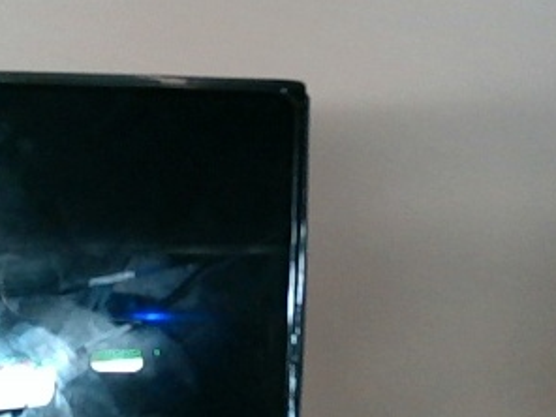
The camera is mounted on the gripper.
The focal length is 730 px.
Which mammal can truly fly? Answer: The bat
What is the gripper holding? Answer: No gripper is visible in the photo, and nothing is seen being held.
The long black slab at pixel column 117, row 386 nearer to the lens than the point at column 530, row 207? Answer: yep
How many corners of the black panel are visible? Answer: One corner of the panel is visible.
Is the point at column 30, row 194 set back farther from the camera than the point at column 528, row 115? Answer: nope
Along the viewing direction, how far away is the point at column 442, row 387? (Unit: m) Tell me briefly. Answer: Close to 0.367 meters.
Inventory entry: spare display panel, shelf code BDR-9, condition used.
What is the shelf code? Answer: The shelf code is BDR-9.
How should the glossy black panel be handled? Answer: Hold it gently by its frame and avoid pressing on the glossy surface.
